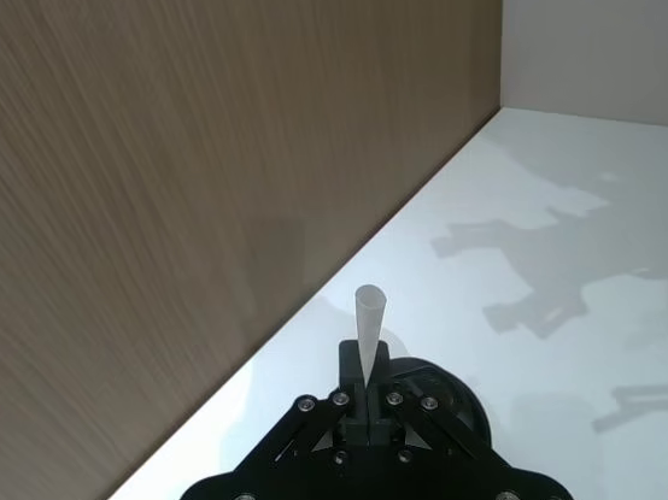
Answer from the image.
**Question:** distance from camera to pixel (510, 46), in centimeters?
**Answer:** 66.7

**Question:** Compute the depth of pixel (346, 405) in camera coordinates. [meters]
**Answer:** 0.158

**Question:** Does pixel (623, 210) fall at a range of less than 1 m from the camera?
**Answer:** yep

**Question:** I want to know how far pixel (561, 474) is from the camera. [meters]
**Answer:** 0.305

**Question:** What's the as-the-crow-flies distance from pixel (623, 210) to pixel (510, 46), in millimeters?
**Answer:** 300

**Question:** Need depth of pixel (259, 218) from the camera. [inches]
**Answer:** 15.6

